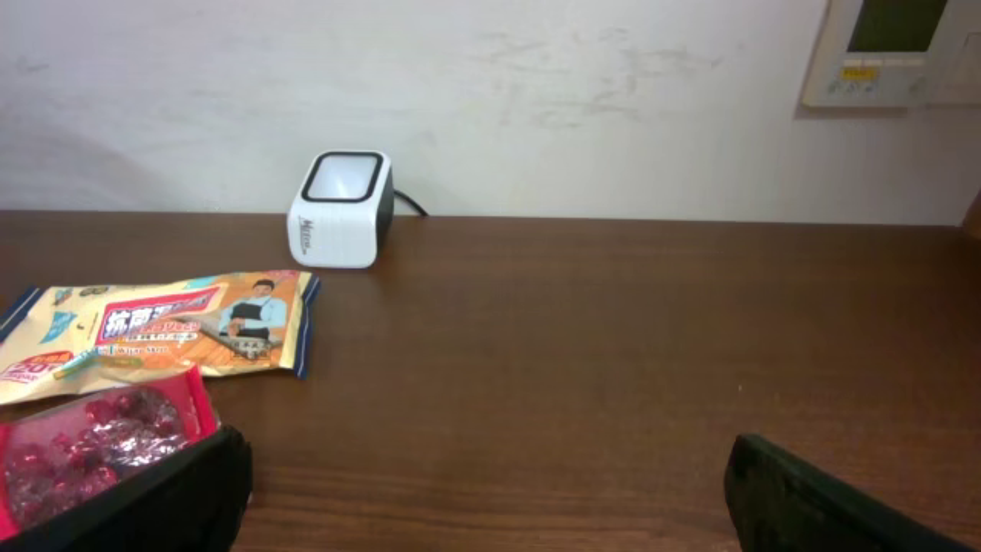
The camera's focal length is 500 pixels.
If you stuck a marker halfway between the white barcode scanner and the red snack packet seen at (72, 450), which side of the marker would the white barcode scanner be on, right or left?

right

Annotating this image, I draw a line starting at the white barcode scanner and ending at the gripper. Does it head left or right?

right

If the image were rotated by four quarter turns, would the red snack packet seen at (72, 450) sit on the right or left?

left

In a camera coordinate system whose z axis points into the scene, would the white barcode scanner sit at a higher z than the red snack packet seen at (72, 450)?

yes

